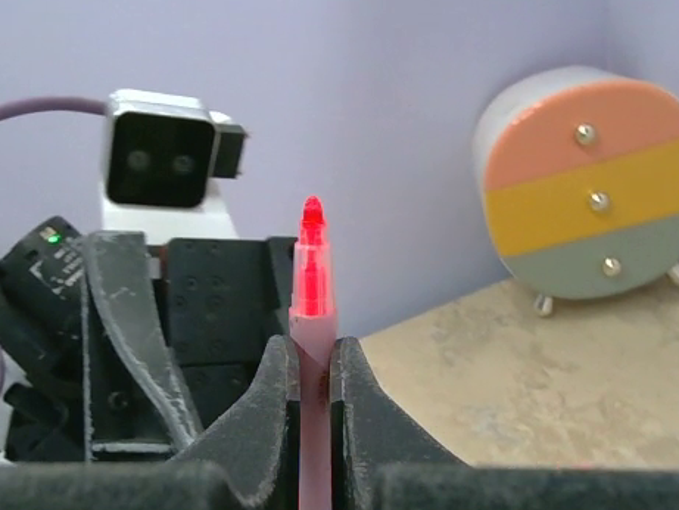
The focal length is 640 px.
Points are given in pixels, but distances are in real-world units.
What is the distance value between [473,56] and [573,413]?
0.44 meters

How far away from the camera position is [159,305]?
0.24 metres

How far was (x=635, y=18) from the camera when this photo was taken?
774 millimetres

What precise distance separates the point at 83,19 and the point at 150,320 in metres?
0.56

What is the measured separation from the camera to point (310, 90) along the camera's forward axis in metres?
0.75

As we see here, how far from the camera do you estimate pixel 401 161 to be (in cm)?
81.6

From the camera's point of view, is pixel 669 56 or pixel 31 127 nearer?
pixel 31 127

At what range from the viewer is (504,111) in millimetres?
732

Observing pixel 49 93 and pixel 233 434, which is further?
pixel 49 93

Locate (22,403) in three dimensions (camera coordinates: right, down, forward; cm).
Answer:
(-16.7, 7.8, 32.7)

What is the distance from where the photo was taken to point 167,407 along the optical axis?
0.19 m

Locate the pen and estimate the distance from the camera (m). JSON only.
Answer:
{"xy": [312, 289], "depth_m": 0.132}

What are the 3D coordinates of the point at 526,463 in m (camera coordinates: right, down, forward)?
(0.170, 0.190, 0.576)

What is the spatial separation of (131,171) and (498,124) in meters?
0.55

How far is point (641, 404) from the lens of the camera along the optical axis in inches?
23.87

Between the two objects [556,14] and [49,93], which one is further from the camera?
[556,14]

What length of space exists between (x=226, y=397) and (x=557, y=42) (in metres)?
0.73

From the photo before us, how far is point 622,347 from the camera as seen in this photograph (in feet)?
2.24
